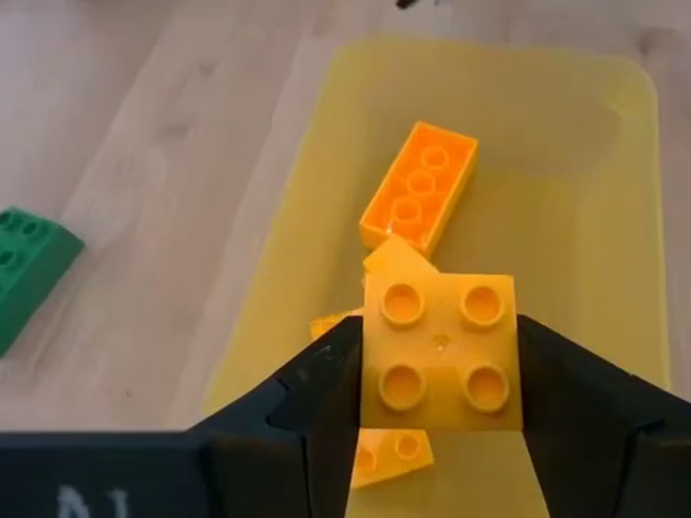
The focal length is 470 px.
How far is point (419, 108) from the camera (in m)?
0.22
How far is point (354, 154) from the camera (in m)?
0.23
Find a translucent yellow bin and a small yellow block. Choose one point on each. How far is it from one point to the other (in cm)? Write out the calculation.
Translucent yellow bin: at (554, 223), depth ≈ 22.0 cm
Small yellow block: at (439, 343), depth ≈ 9.7 cm
Gap in the image plane ≈ 7.6 cm
Depth gap = 22.0 − 9.7 = 12.3 cm
Distance = √(gap in the image plane² + depth gap²) = √(7.6² + 12.3²) = 14.5 cm
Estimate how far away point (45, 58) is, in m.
0.29
